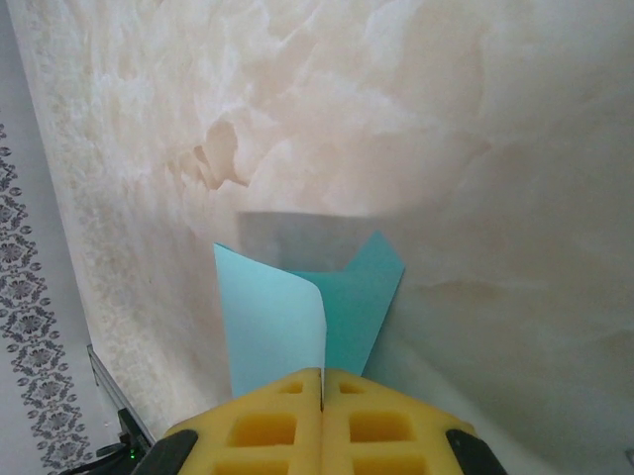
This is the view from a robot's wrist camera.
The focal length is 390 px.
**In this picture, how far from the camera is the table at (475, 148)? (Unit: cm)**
About 8.0 cm from the camera.

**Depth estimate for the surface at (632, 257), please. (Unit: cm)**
Depth: 6.4 cm.

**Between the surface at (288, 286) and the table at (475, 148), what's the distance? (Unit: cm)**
Roughly 5.6 cm.

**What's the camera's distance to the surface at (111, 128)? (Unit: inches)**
Maybe 10.7 in.

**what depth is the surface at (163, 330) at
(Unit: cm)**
Roughly 28.4 cm from the viewpoint.

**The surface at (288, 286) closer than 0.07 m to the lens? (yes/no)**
no

